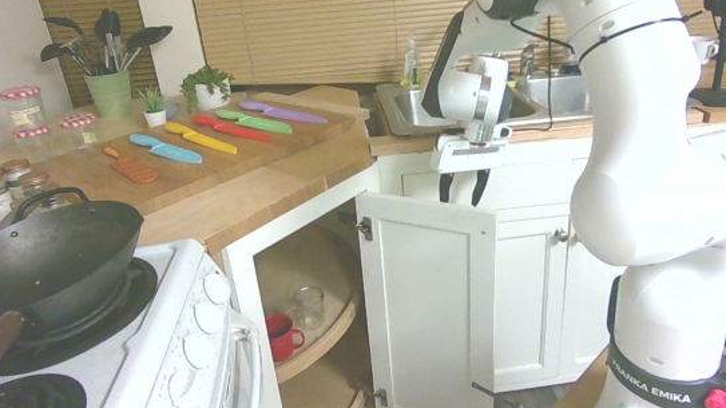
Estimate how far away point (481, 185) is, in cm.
122.1
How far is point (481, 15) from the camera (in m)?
0.834
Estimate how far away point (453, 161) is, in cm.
113.8
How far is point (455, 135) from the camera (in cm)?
113.3
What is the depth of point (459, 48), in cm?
90.0
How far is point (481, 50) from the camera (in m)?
0.879
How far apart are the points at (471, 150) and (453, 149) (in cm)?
5.0
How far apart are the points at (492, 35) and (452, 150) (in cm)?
34.3
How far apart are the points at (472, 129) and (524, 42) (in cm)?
30.7
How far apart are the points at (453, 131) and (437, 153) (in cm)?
5.7
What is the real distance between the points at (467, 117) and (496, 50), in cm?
19.1
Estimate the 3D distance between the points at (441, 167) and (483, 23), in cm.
37.7
